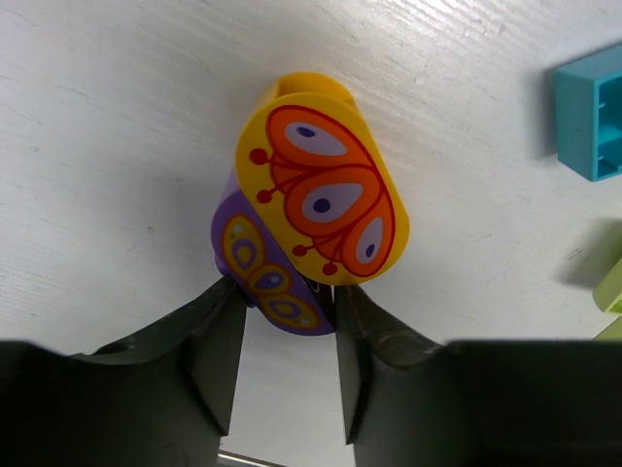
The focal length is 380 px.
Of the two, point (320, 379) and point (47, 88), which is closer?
point (47, 88)

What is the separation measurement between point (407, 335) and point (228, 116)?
0.089m

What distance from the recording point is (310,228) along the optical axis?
0.115 metres

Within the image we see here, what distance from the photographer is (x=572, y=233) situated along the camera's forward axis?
15.1cm

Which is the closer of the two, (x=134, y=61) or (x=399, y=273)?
(x=134, y=61)

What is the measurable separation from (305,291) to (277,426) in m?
0.131

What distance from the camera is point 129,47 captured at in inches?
4.56

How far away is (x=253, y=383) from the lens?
200mm

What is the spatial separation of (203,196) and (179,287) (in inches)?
1.84

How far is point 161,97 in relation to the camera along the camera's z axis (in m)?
0.124

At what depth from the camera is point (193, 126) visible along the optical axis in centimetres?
12.9

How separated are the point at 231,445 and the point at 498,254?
189 mm

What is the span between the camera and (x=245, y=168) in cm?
10.7

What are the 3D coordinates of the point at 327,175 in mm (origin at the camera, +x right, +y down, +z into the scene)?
(6, -17, 107)

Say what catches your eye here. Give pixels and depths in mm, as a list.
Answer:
- teal brick (590, 112): 106 mm
- rounded orange brick (321, 195): 109 mm
- rounded purple brick (259, 265): 123 mm

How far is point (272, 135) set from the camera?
102 millimetres

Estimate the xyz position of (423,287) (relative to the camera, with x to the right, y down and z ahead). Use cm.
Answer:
(5.2, 2.2, 16.6)

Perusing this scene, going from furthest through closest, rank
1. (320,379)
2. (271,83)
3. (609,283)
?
(320,379)
(609,283)
(271,83)
